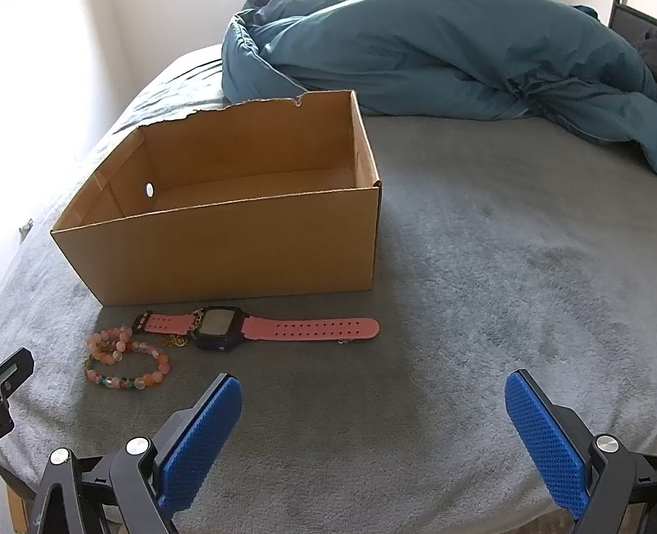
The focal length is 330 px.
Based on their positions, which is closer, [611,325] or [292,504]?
[292,504]

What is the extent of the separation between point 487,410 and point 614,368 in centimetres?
13.7

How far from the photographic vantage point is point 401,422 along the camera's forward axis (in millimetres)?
203

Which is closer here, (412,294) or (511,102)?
(412,294)

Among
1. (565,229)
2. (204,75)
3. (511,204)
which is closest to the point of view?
(565,229)

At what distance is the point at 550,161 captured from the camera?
1.418ft

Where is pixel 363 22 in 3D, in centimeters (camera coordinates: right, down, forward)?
(4.2, -42.7, 45.1)

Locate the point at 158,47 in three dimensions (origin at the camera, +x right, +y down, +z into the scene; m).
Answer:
(-1.120, -1.378, 1.518)

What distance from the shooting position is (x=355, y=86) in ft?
1.743

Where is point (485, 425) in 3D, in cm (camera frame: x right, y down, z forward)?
(10.7, 11.1, 19.0)

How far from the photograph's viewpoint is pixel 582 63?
1.393ft

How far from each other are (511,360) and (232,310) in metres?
0.237

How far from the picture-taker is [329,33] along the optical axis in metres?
0.480

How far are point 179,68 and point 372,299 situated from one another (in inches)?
46.72

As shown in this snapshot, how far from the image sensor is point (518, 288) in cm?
27.0

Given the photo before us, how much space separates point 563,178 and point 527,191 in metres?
0.100

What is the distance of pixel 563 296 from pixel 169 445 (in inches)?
12.89

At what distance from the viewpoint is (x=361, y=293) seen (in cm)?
28.7

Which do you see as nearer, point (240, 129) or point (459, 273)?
point (459, 273)

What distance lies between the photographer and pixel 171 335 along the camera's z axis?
0.273 m

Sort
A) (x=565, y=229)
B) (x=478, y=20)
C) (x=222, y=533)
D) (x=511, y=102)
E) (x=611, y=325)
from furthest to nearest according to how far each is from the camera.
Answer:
1. (x=511, y=102)
2. (x=478, y=20)
3. (x=565, y=229)
4. (x=611, y=325)
5. (x=222, y=533)

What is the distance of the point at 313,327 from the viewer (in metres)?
0.265

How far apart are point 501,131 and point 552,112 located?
0.706 feet
